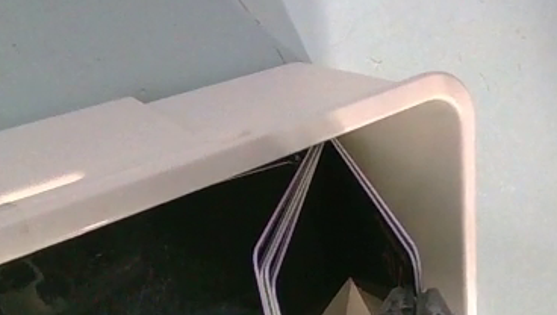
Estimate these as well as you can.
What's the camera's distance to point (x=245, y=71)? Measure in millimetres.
Depth: 199 millimetres.

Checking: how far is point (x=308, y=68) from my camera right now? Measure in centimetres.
About 19.9 centimetres.

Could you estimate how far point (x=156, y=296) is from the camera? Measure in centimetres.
I'd say 20.2 centimetres.

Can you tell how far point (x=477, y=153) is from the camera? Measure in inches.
Around 9.9 inches.

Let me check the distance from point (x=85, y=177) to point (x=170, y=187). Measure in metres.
approx 0.017 metres

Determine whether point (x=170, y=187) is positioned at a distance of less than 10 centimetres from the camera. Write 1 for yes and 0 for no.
0

